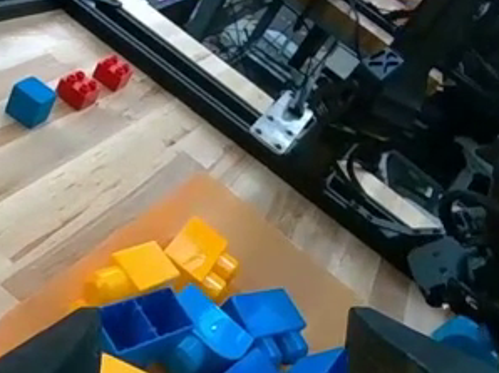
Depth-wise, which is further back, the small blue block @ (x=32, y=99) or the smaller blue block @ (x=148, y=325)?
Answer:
small blue block
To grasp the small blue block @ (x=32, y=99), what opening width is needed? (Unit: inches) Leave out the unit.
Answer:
1.4
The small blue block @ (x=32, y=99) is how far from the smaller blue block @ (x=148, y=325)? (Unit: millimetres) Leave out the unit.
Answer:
255
